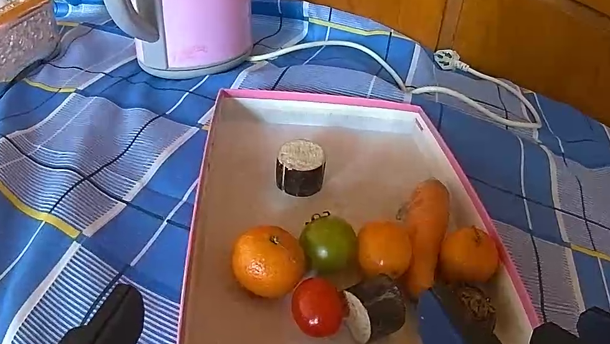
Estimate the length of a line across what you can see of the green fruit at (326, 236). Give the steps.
True size ≈ 3.4 cm
Edge pixels: (317, 214), (341, 269)
Size in the image = √((341 - 317)² + (269 - 214)²) = 60 px
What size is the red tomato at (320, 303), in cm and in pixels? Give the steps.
True size ≈ 2.7 cm
Edge pixels: (298, 326), (336, 288)
Size in the image = √((336 - 298)² + (326 - 288)²) = 54 px
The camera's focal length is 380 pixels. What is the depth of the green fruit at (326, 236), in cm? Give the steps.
Depth = focal length · true size / size in the image = 380 · 3.4 / 60 = 21.5 cm
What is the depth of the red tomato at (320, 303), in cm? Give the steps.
Depth = focal length · true size / size in the image = 380 · 2.7 / 54 = 19.0 cm
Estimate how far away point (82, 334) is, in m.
0.077
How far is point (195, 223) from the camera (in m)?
0.203
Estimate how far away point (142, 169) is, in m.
0.283
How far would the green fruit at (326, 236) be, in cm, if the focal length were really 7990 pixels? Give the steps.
Depth = focal length · true size / size in the image = 7990 · 3.4 / 60 = 452.8 cm
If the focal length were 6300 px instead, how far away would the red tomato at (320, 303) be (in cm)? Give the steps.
Depth = focal length · true size / size in the image = 6300 · 2.7 / 54 = 315.0 cm
